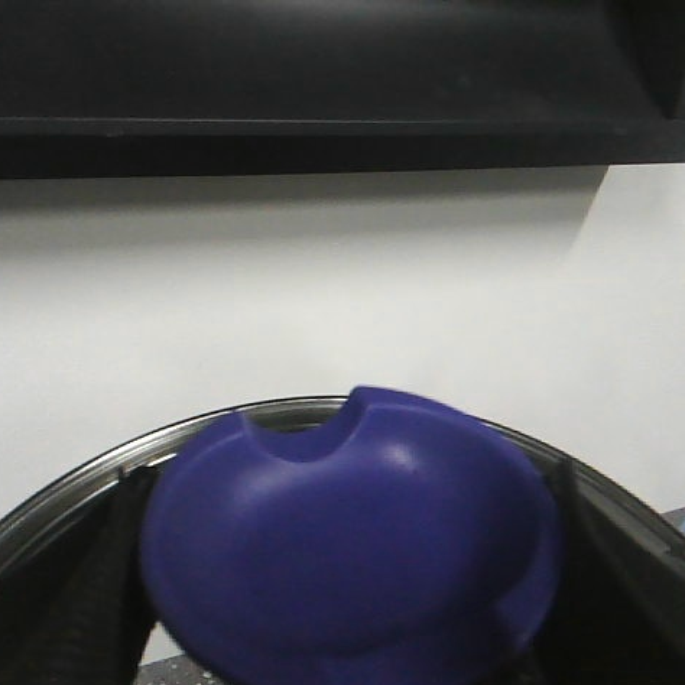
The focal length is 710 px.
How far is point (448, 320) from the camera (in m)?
0.460
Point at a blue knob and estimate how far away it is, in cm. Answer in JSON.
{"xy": [373, 549], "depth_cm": 8.9}
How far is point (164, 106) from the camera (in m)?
0.290
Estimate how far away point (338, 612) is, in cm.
8.4
